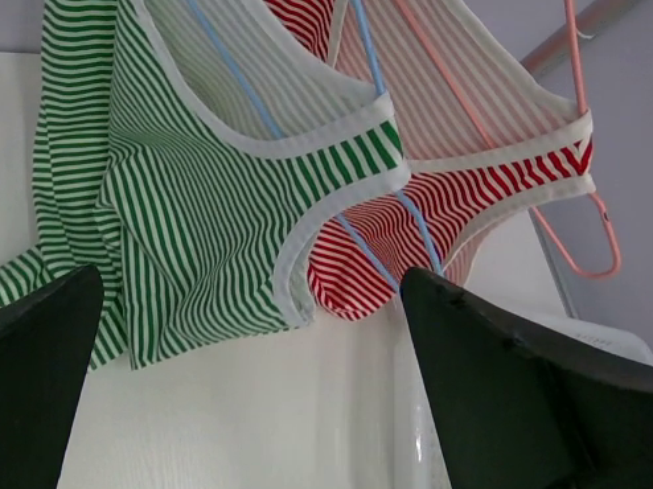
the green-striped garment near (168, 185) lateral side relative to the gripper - Left
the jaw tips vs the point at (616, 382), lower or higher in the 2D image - Higher
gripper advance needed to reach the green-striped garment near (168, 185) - 24 cm
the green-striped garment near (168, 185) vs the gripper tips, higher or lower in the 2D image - Higher
